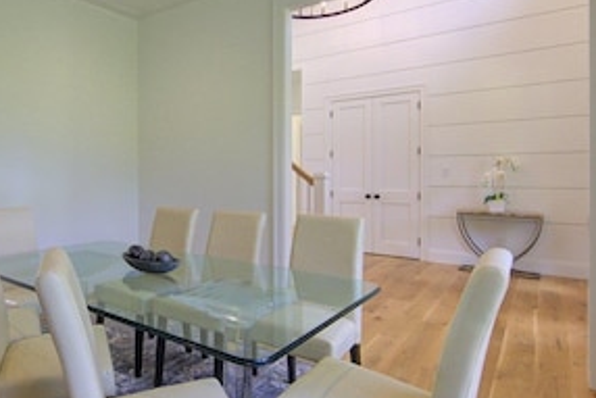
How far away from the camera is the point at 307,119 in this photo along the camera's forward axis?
720cm

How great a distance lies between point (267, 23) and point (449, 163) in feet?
11.2

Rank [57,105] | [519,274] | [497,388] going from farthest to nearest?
[519,274] → [57,105] → [497,388]

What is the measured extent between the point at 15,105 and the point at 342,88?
471 cm

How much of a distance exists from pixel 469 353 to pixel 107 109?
12.6 ft

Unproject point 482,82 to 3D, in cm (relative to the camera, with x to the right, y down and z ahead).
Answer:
(194, -139, 630)

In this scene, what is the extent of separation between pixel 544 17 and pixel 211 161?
13.6ft

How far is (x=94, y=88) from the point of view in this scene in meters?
4.04

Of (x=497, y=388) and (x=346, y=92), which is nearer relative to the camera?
(x=497, y=388)

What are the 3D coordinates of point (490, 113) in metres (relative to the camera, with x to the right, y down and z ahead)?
(2.02, -1.02, 6.29)

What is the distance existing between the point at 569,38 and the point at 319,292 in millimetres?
5071

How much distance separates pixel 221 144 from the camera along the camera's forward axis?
4140 millimetres

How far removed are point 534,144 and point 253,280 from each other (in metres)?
4.79

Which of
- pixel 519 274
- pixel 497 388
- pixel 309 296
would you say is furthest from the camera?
pixel 519 274

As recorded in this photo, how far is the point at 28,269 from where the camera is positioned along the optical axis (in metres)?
2.19

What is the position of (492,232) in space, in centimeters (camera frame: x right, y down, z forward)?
(201, 36, 627)

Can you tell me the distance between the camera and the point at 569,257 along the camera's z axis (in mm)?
6051

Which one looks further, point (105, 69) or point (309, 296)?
point (105, 69)

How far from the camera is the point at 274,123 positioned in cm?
390

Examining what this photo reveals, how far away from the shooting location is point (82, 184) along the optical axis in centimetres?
393

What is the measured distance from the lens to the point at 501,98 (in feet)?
20.5

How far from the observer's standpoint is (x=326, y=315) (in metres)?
1.87

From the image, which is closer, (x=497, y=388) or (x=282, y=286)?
(x=282, y=286)
